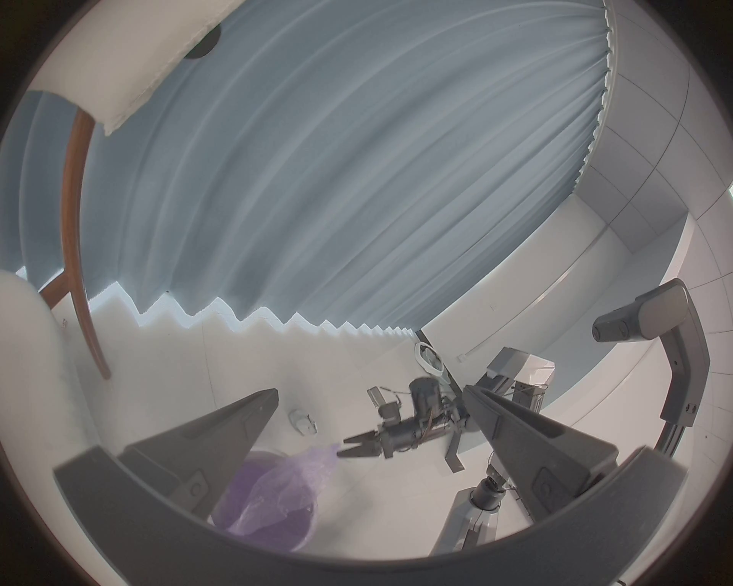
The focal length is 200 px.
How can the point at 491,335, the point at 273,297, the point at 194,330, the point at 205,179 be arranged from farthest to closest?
1. the point at 491,335
2. the point at 273,297
3. the point at 194,330
4. the point at 205,179

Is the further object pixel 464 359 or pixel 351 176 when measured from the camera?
pixel 464 359

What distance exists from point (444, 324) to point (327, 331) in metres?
1.674

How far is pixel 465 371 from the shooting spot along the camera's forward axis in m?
2.099

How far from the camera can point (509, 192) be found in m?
0.910

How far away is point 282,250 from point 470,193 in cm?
82.3

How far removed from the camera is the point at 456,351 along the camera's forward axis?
86.91 inches

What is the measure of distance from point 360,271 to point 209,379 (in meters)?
0.729

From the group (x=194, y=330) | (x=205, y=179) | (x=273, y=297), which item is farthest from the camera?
(x=273, y=297)

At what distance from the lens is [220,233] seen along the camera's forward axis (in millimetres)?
420

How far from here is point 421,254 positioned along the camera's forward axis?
1022 millimetres

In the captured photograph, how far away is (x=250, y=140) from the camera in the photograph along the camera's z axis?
33.8 centimetres

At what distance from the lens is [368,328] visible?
1606 millimetres

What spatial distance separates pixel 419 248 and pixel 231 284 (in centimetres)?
85.8

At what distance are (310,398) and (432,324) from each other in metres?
1.973

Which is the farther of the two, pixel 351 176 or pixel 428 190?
pixel 428 190

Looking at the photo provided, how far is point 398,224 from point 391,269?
0.297m

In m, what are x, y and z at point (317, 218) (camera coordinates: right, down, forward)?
(-0.137, -0.214, 0.534)

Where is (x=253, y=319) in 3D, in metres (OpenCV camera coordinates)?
(-0.507, 0.115, 0.821)

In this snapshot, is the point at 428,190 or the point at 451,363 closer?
the point at 428,190

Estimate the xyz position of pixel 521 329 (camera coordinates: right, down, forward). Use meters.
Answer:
(1.747, 0.397, 1.856)

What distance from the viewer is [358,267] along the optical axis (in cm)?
89.0

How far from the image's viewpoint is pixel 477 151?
0.577 m
